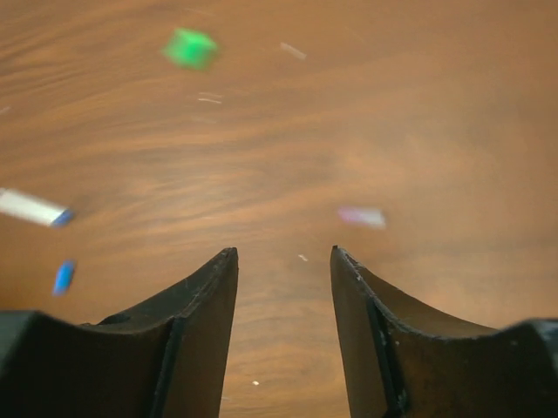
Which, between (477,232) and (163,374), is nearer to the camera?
(163,374)

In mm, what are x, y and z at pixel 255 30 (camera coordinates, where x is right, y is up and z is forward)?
(-28, 174, 321)

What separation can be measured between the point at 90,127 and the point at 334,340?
337mm

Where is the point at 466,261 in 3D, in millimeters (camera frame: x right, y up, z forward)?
(157, -41, 296)

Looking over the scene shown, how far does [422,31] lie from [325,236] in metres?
0.197

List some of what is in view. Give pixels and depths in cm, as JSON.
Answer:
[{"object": "pale purple cap", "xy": [362, 216], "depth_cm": 31.2}]

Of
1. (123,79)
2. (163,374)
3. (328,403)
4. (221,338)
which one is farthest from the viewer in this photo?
(123,79)

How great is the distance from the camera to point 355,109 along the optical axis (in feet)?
1.007

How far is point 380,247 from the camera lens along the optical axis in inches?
12.24

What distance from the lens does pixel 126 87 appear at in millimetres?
354

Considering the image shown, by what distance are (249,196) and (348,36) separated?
17.1cm

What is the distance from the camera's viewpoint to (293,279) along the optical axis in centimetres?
33.0

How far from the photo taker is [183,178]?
347 millimetres

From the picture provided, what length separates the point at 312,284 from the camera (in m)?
0.326

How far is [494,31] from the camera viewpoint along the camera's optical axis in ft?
0.917

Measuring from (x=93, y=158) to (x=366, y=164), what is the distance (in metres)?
0.287

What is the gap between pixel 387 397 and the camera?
67 mm

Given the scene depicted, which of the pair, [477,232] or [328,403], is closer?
[477,232]
